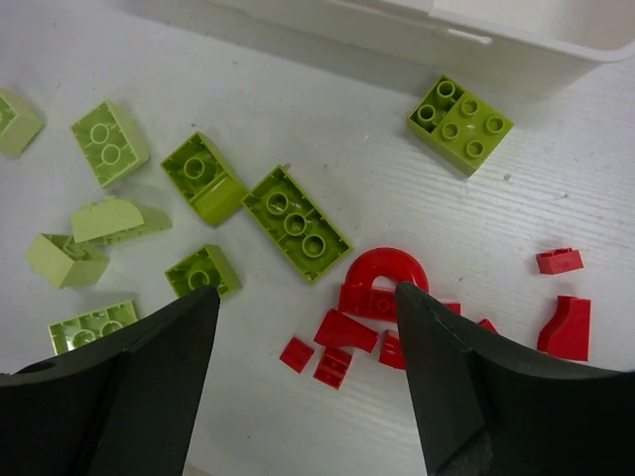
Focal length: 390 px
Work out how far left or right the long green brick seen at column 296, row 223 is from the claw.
0.8 centimetres to the left
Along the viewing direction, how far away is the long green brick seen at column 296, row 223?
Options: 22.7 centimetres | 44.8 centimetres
22.7 centimetres
